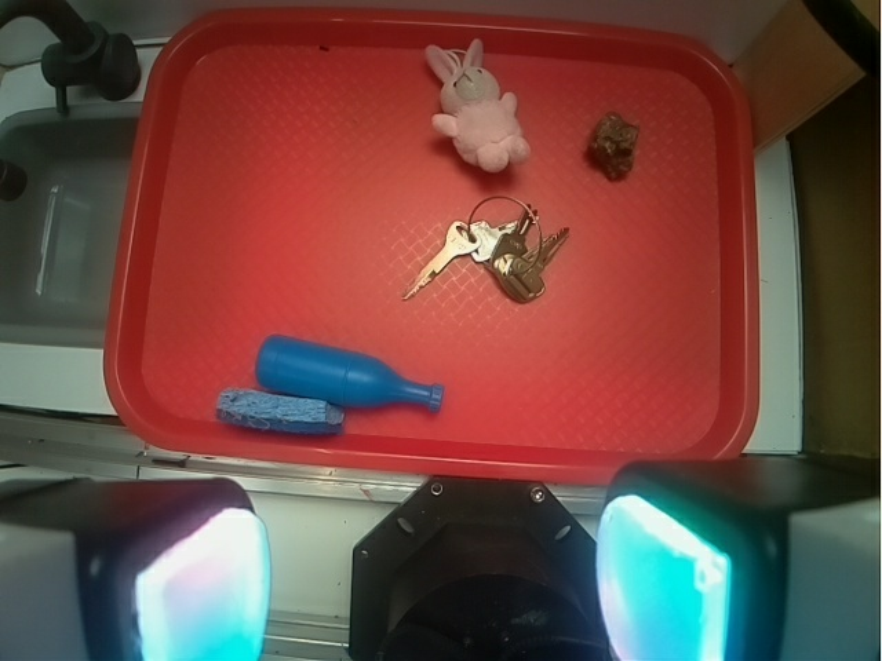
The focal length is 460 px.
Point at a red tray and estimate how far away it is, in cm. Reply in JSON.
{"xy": [276, 208], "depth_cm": 31.2}
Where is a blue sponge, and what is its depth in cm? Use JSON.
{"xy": [279, 409], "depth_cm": 27.4}
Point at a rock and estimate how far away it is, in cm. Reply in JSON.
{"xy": [612, 145], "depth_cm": 29.7}
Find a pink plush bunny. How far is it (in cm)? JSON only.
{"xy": [476, 110], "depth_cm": 29.0}
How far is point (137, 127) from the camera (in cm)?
32.7
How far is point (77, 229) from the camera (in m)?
0.32
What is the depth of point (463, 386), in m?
0.30
